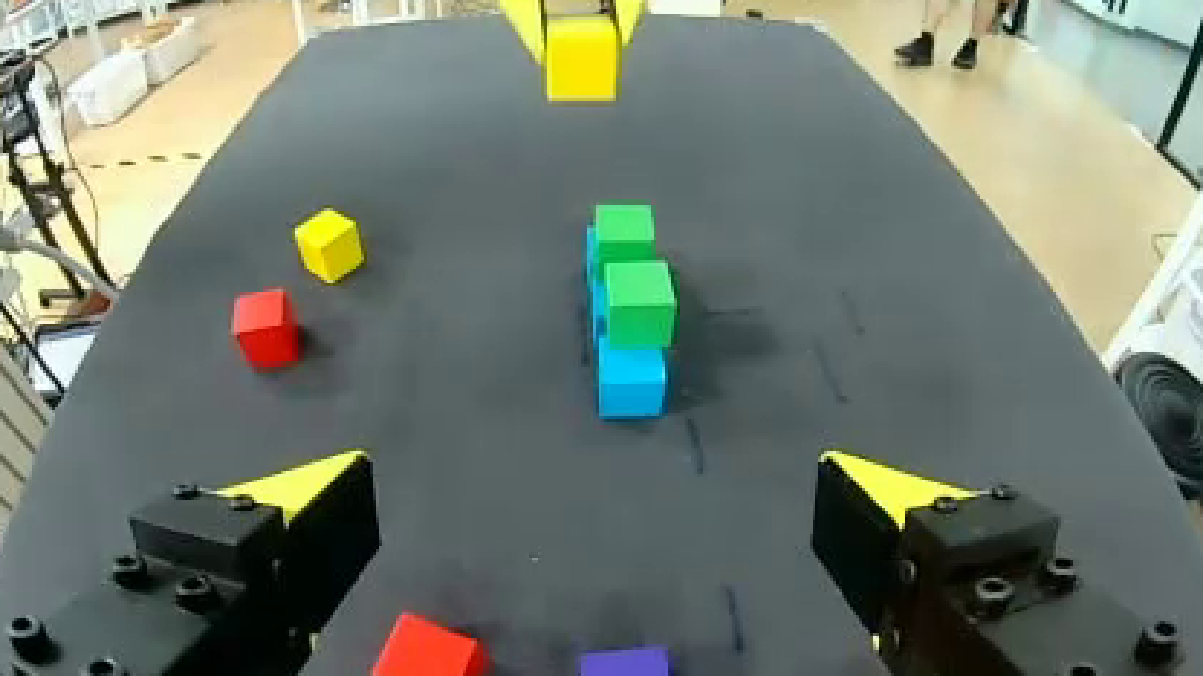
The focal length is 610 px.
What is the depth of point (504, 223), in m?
0.411
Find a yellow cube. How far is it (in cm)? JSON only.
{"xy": [582, 44], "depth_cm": 25.0}
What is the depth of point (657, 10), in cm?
250.9
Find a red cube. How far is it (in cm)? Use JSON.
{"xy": [261, 313], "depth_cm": 29.5}
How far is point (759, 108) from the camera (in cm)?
56.2
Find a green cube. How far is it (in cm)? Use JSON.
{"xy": [640, 296], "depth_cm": 27.6}
